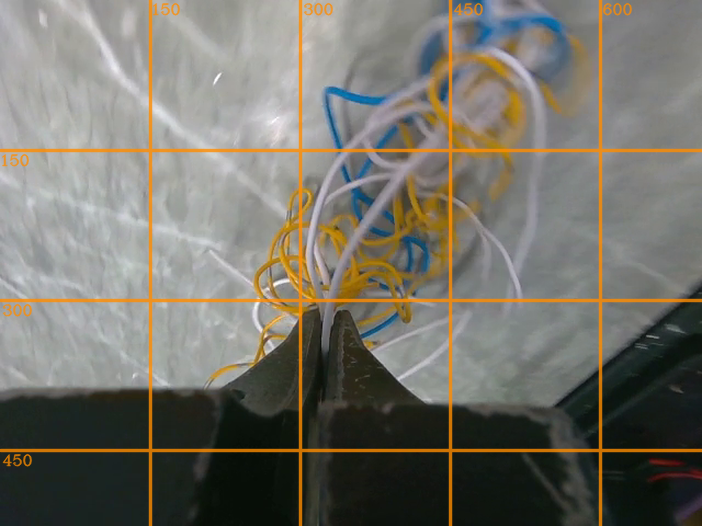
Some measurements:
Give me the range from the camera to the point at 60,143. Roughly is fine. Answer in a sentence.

It's 16cm away.

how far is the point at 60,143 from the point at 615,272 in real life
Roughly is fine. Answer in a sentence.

It's about 21cm.

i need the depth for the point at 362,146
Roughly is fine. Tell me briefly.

Around 14cm.

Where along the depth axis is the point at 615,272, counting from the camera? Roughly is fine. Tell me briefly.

Looks like 16cm.

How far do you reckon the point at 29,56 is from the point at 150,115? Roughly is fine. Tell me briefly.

approx 4cm

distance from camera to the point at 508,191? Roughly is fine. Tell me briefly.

15cm.

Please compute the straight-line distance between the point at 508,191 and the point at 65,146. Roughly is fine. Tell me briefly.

About 16cm, straight-line.

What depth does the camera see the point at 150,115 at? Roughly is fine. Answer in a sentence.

The camera is 15cm from the point at 150,115.

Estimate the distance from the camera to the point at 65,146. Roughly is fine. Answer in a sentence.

The point at 65,146 sits about 16cm away.

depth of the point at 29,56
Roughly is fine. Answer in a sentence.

That's 14cm.

